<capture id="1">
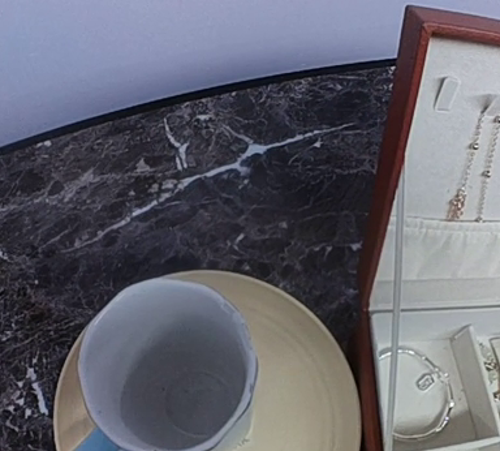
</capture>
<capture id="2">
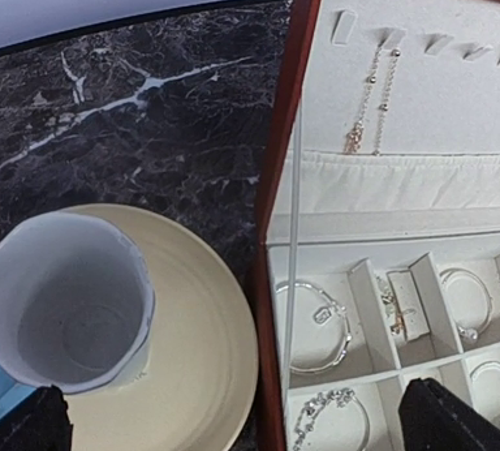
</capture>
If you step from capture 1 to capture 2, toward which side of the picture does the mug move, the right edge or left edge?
left edge
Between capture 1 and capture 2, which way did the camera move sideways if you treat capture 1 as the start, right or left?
right
